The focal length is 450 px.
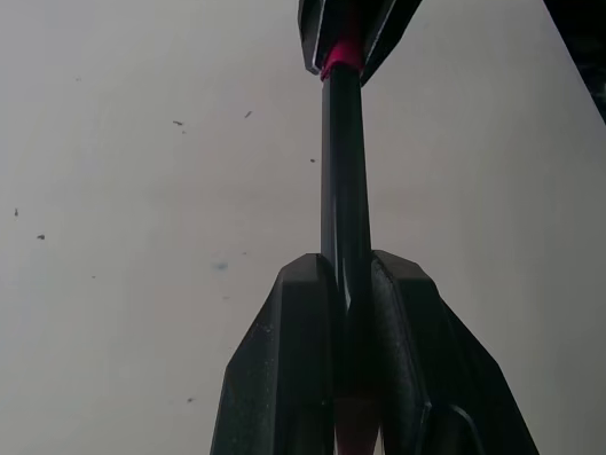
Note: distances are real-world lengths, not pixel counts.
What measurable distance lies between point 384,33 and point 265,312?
0.265ft

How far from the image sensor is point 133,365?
0.148 meters

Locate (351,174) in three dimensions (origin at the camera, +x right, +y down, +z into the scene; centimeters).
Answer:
(1.1, -1.2, 10.0)

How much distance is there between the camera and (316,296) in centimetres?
7.3

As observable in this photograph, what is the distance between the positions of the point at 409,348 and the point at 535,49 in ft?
0.886

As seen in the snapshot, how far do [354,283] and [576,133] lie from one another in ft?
0.654

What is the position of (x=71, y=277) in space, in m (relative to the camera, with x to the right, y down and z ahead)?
(-0.086, 0.019, 0.167)

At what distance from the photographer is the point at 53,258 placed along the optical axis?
0.562 ft

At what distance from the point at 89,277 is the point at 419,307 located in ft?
0.452

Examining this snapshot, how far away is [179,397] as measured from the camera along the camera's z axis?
0.143m

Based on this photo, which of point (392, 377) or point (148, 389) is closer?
point (392, 377)

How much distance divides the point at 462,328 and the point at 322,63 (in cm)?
8.3

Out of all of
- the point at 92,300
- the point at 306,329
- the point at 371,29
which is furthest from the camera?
the point at 92,300

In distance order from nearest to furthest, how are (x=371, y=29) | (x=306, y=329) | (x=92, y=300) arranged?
(x=306, y=329)
(x=371, y=29)
(x=92, y=300)

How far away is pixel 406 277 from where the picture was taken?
0.075 meters

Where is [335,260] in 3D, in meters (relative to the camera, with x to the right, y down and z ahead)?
(0.006, 0.007, 0.090)

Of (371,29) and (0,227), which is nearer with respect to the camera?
(371,29)

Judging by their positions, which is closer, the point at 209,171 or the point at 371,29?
the point at 371,29

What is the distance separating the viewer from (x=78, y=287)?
16.5 cm

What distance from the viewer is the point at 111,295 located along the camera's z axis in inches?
6.41

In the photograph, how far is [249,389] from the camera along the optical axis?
0.063 meters

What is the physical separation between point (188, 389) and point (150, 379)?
0.042 feet

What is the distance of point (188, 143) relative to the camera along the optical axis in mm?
211
